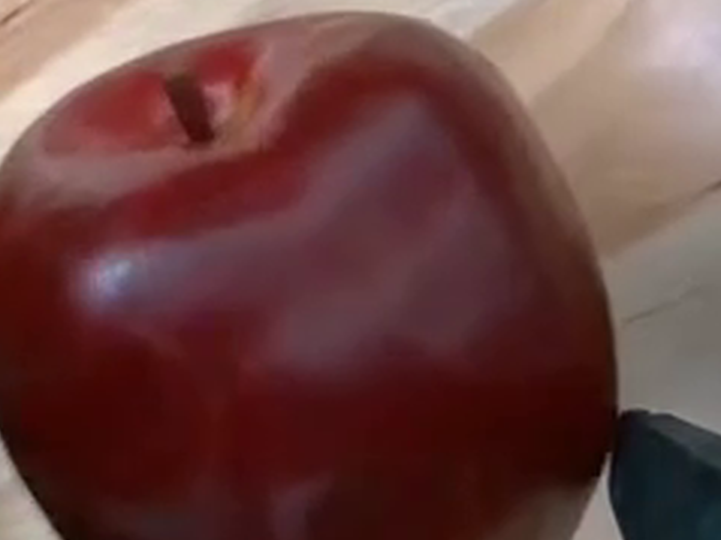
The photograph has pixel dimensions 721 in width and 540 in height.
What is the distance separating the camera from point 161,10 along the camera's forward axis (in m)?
0.15

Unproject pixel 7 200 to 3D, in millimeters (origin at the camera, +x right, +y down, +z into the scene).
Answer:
(-38, -7, 100)

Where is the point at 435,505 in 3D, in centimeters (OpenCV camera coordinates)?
(0.7, 2.3, 9.6)

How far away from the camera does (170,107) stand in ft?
0.33

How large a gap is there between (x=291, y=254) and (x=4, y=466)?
0.380 ft

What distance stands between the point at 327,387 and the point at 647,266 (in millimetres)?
79

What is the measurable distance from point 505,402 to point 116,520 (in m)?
0.04

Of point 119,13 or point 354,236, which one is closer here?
point 354,236

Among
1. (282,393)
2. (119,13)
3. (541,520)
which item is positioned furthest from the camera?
(119,13)

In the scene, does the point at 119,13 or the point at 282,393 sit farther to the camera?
the point at 119,13

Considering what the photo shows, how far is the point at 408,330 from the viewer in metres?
0.09

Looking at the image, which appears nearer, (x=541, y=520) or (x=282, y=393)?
(x=282, y=393)

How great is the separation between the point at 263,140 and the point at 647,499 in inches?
2.11

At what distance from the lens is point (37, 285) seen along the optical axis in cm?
9.2

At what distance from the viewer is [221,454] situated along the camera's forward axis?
3.51 inches

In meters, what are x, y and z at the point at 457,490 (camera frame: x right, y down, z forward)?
(0.009, 0.021, 0.097)

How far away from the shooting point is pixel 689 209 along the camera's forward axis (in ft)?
0.49

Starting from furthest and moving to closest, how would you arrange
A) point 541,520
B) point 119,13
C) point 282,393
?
point 119,13, point 541,520, point 282,393

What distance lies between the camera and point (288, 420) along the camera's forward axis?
8.8cm

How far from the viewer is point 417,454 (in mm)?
93

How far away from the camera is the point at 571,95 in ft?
0.49

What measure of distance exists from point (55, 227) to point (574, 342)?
0.05 metres
